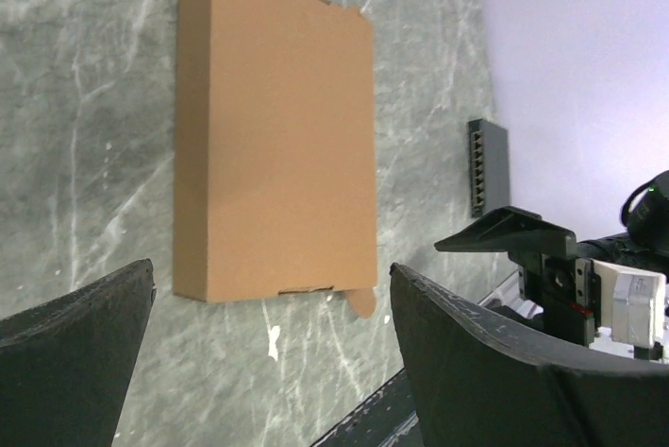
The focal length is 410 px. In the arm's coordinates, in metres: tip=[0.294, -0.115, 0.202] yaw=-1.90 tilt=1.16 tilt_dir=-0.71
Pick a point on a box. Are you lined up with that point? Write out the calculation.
Box: at (275, 168)
Spot straight below the gripper: (109, 271)
Gap right in the picture ≈ 0.099 m
Gap up in the picture ≈ 0.080 m
Picture right, in the arm's axes = (cos(yaw), sin(yaw)) = (cos(-1.90), sin(-1.90)) = (-0.323, -0.946)
Picture up, in the arm's axes = (-sin(yaw), cos(yaw)) = (0.946, -0.323)
Move = gap right · picture right + gap up · picture up = 0.099 · (-0.323, -0.946) + 0.080 · (0.946, -0.323) = (0.044, -0.119) m
Goal = tip + move = (0.294, -0.115) + (0.044, -0.119) = (0.338, -0.234) m
Distance to move = √(0.044² + (-0.119)²) = 0.127 m
Lined up (within 0.02 m)? 0.127 ≥ 0.02, so no
